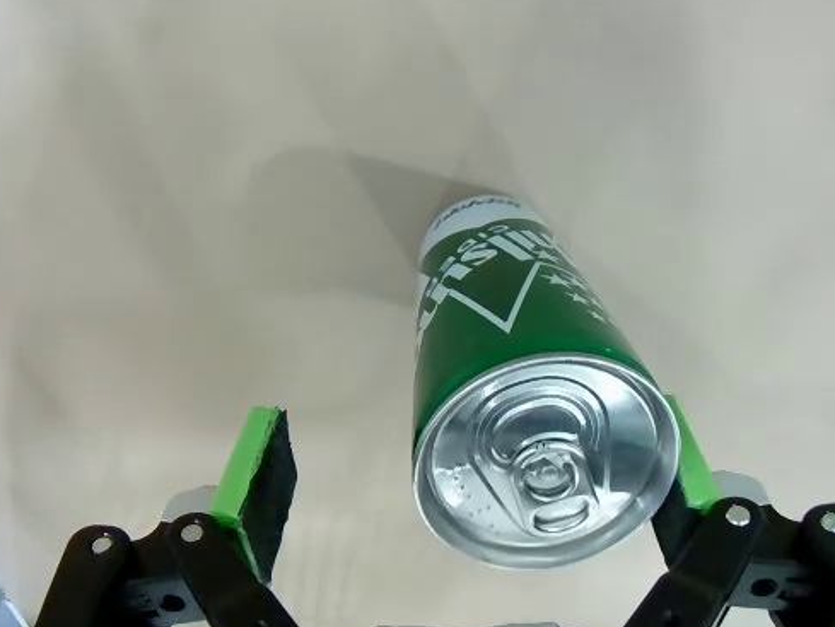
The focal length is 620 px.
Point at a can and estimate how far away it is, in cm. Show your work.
Pixel: (511, 337)
Opposite edges: (411, 461), (610, 320)
Size in pixels = √((610 - 411)² + (461 - 320)²) = 244 px
Physical size ≈ 4.7 cm
Distance from the camera = focal length × physical size / size in pixels = 620 × 4.7 / 244 = 11.9 cm
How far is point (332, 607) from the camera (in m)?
0.291
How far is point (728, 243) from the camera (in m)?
0.244
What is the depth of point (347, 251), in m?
0.232
